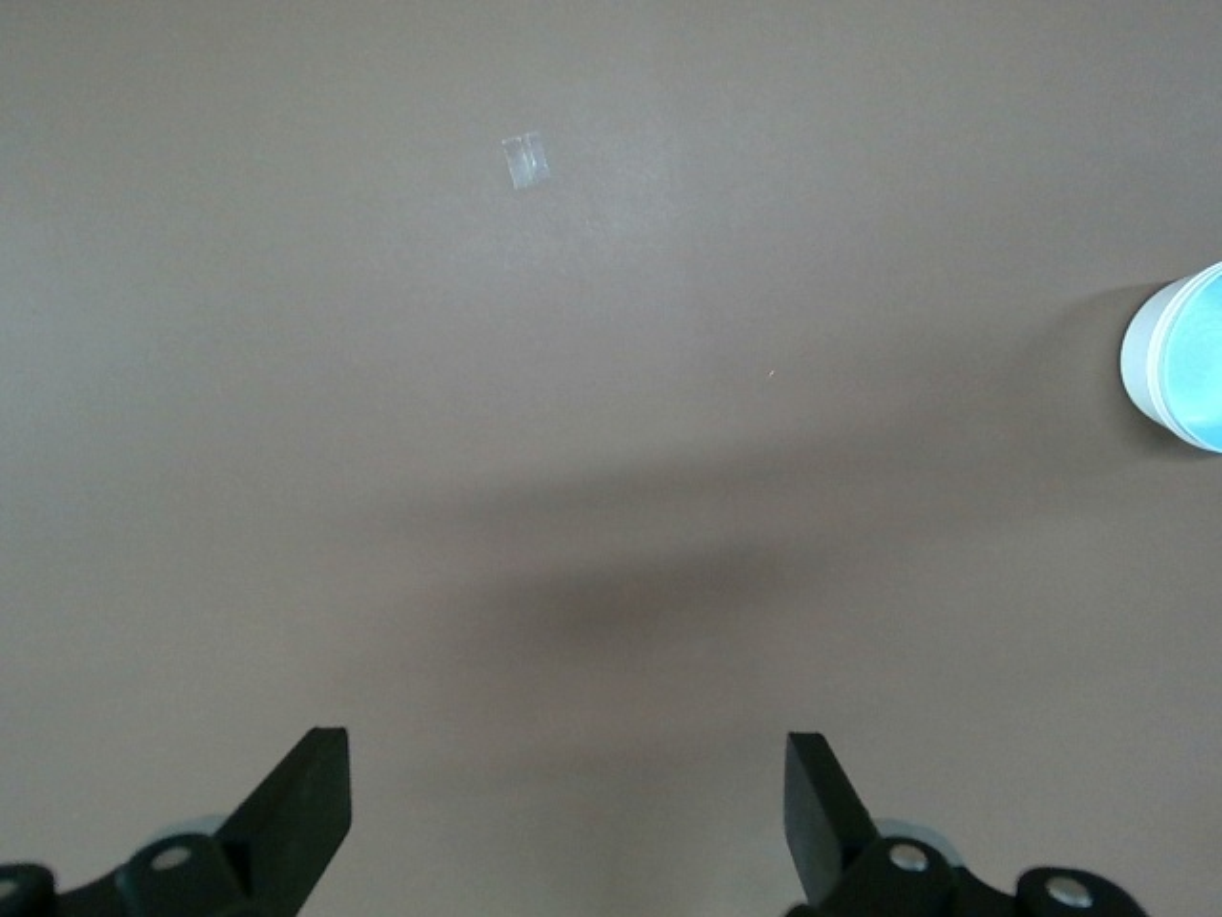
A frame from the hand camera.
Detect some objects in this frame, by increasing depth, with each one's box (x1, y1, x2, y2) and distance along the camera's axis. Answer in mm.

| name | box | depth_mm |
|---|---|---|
| white plastic cup | [1121, 264, 1222, 453] | 438 |
| clear tape piece | [502, 132, 550, 189] | 459 |

